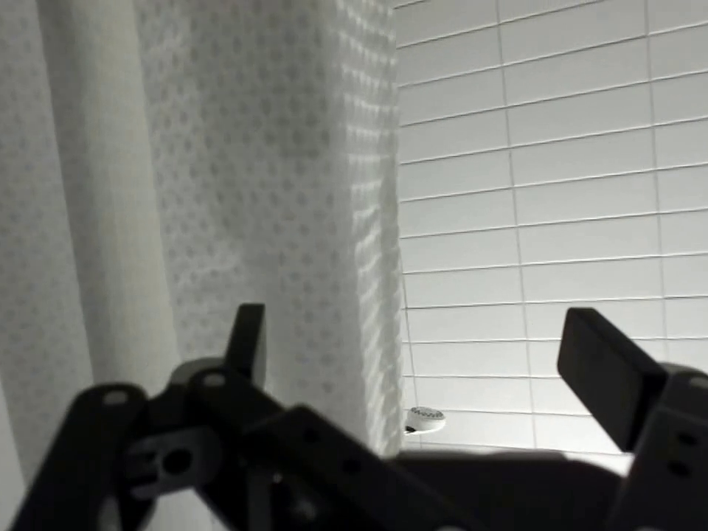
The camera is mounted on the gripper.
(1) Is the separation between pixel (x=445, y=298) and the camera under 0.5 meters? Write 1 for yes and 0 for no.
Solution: 0
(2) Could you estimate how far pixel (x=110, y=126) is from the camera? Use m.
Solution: 0.192 meters
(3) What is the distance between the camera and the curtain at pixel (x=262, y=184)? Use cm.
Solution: 17.4 centimeters
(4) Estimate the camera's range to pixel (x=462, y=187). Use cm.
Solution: 111.1 centimeters
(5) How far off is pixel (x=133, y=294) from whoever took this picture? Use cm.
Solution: 20.0 centimeters
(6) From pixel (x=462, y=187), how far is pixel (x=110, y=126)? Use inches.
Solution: 38.3 inches
